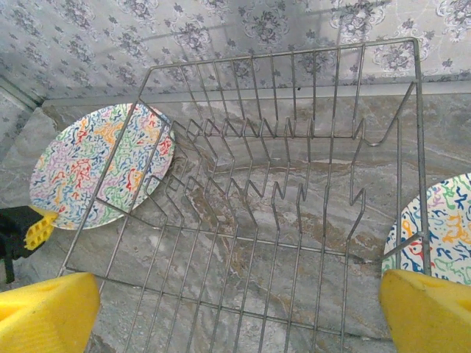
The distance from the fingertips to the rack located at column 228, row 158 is 0.345 m.
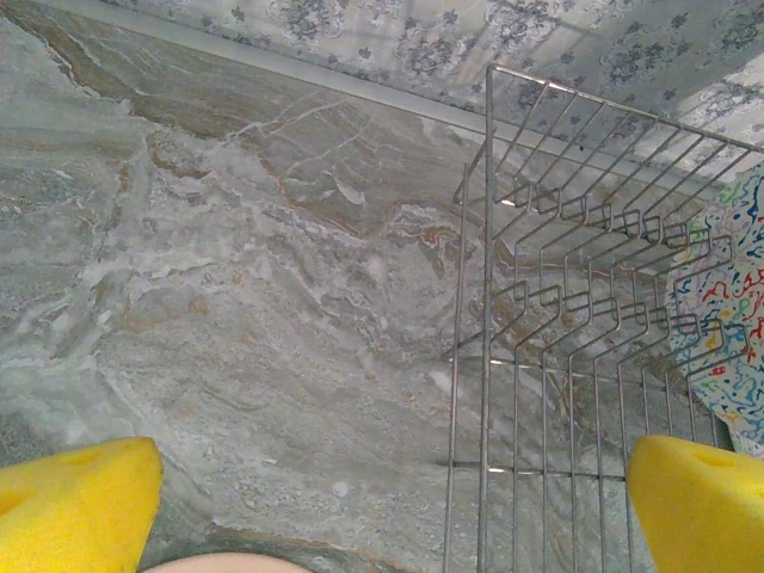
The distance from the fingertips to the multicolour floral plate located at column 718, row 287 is 0.438 m.
